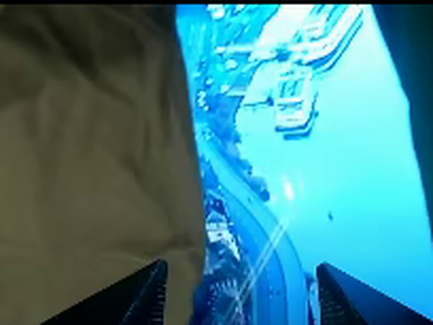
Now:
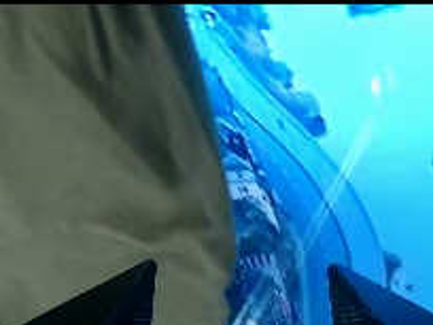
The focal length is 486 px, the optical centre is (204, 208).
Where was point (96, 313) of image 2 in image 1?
on the gripper
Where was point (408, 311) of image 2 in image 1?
on the gripper
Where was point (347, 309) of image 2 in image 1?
on the gripper
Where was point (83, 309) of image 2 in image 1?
on the gripper
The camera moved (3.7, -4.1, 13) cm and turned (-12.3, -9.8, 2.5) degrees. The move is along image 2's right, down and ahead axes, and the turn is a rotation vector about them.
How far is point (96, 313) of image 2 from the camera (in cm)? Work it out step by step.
Same point in image 1: it moves with the camera, so can't triangulate
Depth ≈ 13.0 cm
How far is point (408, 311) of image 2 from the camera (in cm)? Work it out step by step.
Same point in image 1: it moves with the camera, so can't triangulate
Depth ≈ 12.9 cm
